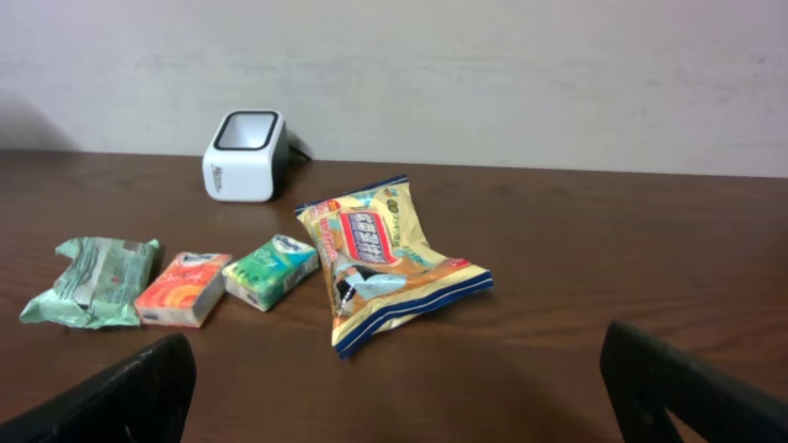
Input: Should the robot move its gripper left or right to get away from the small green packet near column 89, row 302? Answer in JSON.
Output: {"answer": "right"}
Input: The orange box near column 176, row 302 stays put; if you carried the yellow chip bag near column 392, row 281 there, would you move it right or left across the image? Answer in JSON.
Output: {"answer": "left"}
